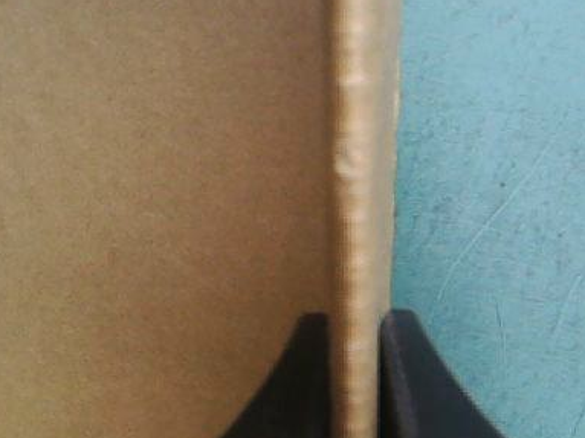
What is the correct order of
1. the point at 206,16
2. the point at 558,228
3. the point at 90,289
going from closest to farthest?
the point at 206,16, the point at 90,289, the point at 558,228

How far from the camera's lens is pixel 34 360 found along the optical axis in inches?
7.30

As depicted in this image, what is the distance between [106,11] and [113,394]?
3.46 inches

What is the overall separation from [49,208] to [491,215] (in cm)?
19.5

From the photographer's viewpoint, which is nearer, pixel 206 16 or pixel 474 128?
pixel 206 16

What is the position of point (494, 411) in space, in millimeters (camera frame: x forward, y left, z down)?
(303, -81, 77)

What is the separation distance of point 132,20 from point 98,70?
1.3cm

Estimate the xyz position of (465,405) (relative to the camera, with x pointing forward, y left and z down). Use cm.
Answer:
(9.1, -2.1, 2.2)

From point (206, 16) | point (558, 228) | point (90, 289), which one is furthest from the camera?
point (558, 228)

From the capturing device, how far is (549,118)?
0.313 metres

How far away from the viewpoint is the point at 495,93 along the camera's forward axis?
317 mm

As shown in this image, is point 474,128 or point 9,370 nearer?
point 9,370

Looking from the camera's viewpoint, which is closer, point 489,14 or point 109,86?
point 109,86

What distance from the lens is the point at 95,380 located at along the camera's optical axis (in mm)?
184

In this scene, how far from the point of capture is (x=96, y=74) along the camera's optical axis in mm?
161

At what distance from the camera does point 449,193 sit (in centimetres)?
31.5

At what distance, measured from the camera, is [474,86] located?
318 millimetres

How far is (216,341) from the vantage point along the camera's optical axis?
0.174m

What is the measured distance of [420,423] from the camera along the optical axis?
8.6 centimetres

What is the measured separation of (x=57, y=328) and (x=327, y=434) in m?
0.111

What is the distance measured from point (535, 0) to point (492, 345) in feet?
0.491

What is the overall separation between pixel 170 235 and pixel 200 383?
1.41 inches

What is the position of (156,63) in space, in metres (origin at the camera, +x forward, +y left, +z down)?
(0.158, 0.028, -0.032)
